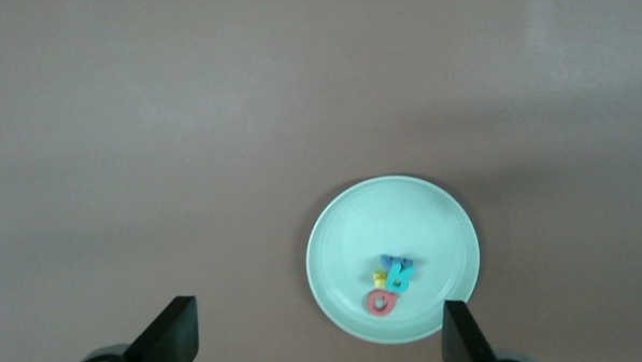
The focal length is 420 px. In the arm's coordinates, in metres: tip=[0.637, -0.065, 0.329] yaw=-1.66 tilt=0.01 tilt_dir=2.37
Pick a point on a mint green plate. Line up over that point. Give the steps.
Mint green plate: pixel (367, 224)
Where the gripper would land: (339, 193)
Offset right in the picture ≈ 0.032 m
Offset up in the picture ≈ -0.041 m
Picture right, in the arm's axes = (cos(yaw), sin(yaw)) = (cos(-1.66), sin(-1.66)) = (-0.089, -0.996)
Picture up, in the arm's axes = (-sin(yaw), cos(yaw)) = (0.996, -0.089)
Move = offset right · picture right + offset up · picture up = 0.032 · (-0.089, -0.996) + (-0.041) · (0.996, -0.089) = (-0.044, -0.028) m
Goal = tip + move = (0.637, -0.065) + (-0.044, -0.028) = (0.593, -0.093) m
Length of the move = √((-0.044)² + (-0.028)²) = 0.052 m
Lined up before the move (within 0.02 m)? 0.052 ≥ 0.02, so no
